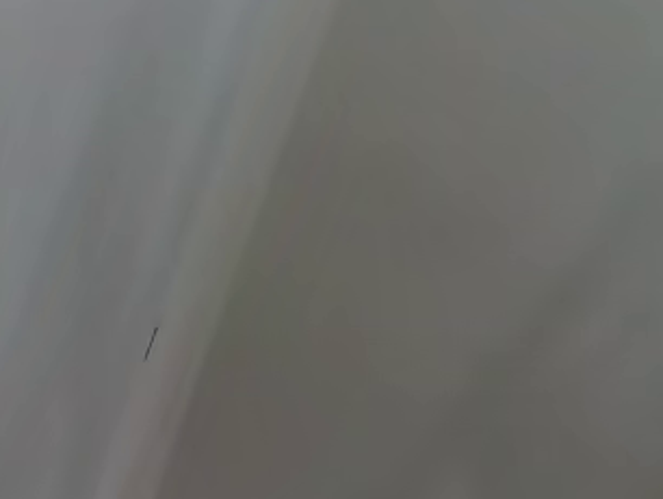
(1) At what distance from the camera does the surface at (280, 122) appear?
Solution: 159.2 centimetres
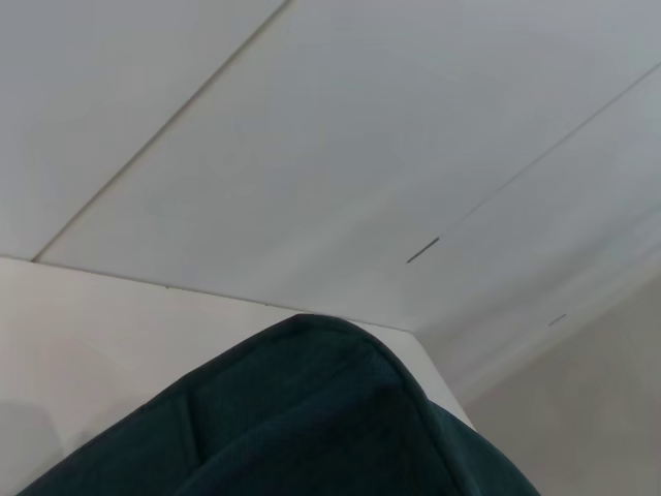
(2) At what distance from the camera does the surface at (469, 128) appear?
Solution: 50.8 centimetres
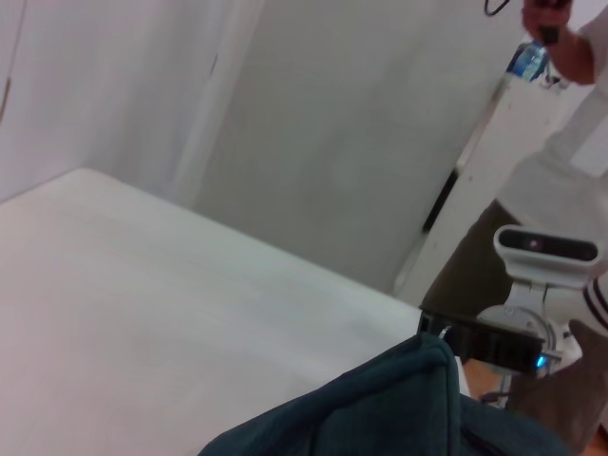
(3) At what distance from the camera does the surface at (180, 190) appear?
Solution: 149.8 centimetres
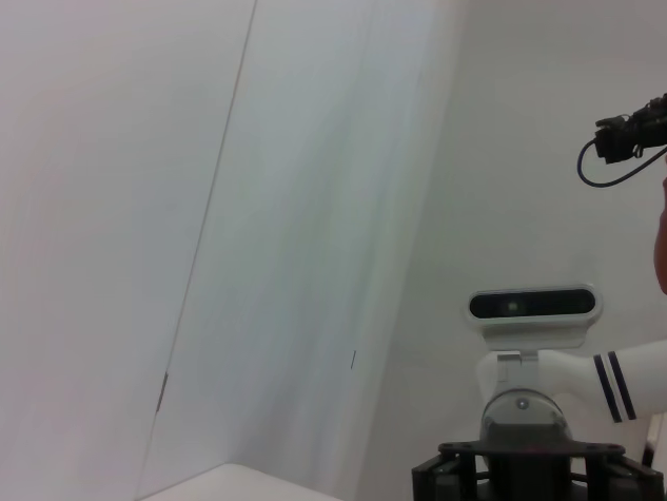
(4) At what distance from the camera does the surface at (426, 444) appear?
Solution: 171.1 centimetres
